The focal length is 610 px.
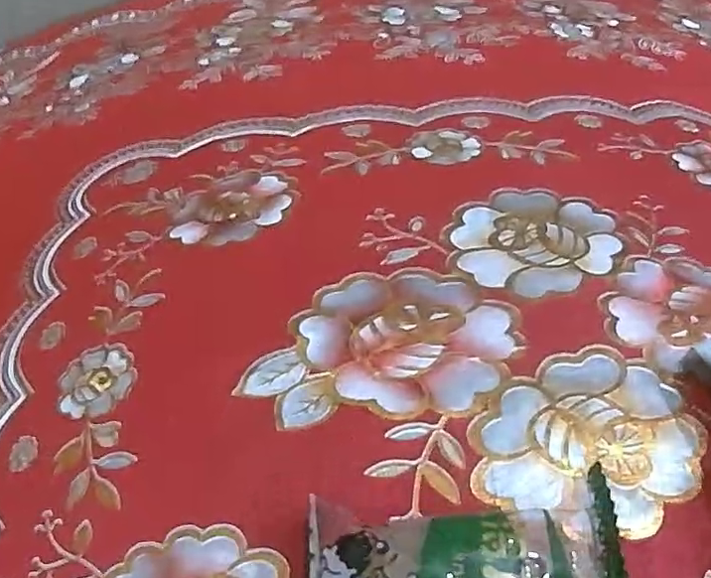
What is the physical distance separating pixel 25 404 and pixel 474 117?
206 millimetres

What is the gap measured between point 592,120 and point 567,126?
0.048 feet

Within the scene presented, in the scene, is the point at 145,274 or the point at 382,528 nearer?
the point at 382,528

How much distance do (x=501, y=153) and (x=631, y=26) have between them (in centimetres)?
20.9

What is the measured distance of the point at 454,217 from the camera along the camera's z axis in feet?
0.679

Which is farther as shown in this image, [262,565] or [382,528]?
[262,565]

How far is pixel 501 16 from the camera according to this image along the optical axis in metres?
0.358

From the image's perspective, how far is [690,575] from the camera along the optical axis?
11.1 centimetres

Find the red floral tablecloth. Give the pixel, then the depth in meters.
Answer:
[467,180], 0.223 meters

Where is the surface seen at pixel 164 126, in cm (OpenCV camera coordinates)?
(-9.4, -8.3, 28.5)

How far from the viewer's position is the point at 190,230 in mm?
218

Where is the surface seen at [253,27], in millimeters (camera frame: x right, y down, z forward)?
(-71, -176, 378)

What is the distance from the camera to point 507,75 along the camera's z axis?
290mm

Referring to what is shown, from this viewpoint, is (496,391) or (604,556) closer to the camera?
(604,556)

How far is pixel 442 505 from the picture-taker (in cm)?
13.2

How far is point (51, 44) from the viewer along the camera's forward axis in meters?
0.461

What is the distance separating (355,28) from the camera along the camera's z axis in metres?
0.353

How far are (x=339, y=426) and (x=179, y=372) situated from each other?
0.170 feet
